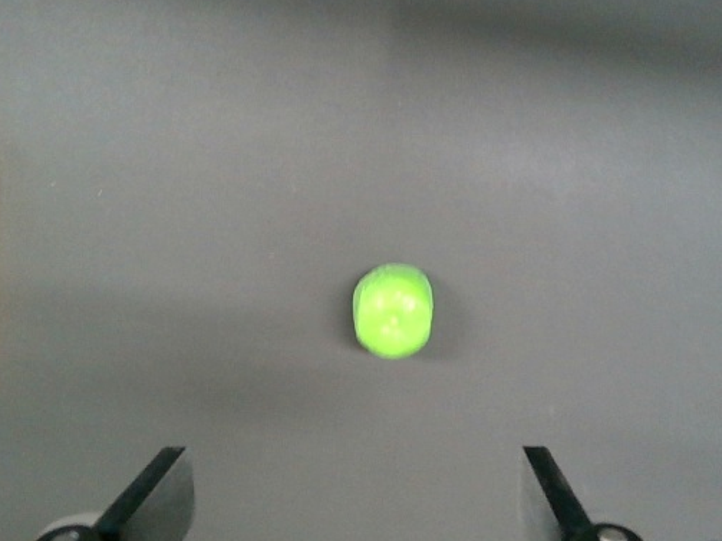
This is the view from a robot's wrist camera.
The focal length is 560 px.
Estimate the true distance between point (409, 271) and the apple at (392, 312). Use cm. 4.9
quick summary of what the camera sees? A shiny, rounded bright green object sits on a plain grey surface, with two gripper fingers at the bottom edge.
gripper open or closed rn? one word Open
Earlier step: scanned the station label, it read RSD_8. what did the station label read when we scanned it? It read RSD_8
Determine whether point (135, 538) is positioned farther from the camera than point (553, 138). Write 1 for yes and 0 for no. 0
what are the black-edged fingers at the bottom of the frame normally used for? They're used to grasp and hold objects.
Tell me which of point (503, 363) and the apple at (392, 312) sits nearer to the lens. apple at (392, 312)
How far back from the lens is point (692, 73)? Use cm. 45.9
